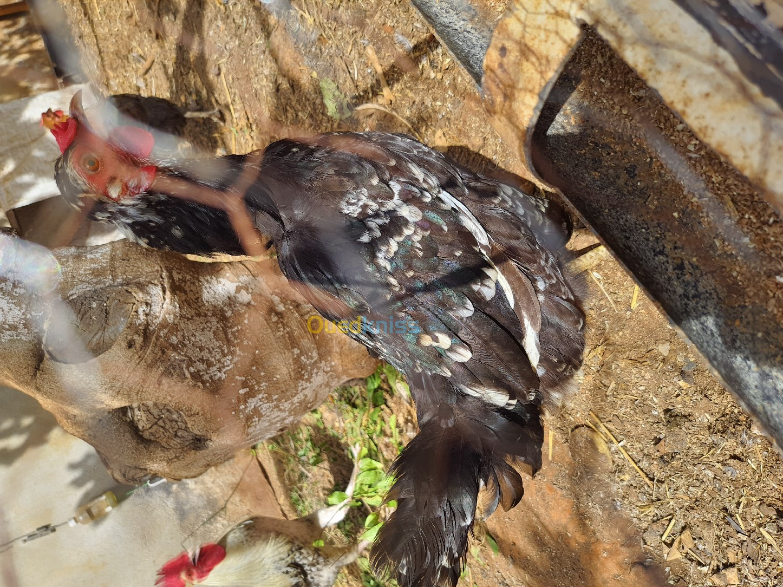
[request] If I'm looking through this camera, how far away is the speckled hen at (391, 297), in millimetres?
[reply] approx. 372 millimetres
